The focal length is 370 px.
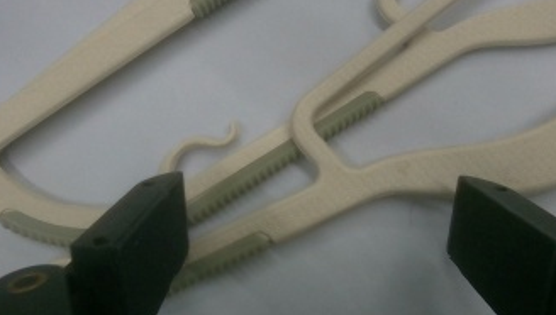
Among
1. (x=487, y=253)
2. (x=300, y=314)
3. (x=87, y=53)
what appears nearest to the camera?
(x=487, y=253)

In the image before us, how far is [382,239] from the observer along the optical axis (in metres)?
0.105

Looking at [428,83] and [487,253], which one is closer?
[487,253]

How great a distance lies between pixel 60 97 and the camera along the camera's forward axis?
12.2 cm

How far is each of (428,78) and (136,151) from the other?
95mm

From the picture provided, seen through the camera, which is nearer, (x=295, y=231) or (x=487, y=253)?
(x=487, y=253)

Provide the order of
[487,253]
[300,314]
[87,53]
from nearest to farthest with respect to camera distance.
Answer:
[487,253] < [300,314] < [87,53]

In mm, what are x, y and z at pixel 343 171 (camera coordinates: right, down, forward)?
(19, 4, 105)

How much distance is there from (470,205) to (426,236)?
0.029m

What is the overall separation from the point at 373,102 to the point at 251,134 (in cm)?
3.9

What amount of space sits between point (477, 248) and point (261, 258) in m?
0.056

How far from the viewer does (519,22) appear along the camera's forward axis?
4.62 inches

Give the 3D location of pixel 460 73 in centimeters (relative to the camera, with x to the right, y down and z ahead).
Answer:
(5.8, -2.7, 11.6)

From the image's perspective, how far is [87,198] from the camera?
11.4 centimetres

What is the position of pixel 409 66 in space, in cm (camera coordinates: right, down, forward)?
(4.1, -2.8, 11.5)

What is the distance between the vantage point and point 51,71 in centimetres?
12.5

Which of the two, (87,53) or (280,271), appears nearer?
(280,271)

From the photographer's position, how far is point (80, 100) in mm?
122

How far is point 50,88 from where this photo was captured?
12.3cm

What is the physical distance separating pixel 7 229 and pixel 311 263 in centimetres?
9.3

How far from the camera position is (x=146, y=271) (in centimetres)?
6.9

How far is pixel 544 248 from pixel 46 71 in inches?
5.72

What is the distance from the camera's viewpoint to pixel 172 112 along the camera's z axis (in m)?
0.120
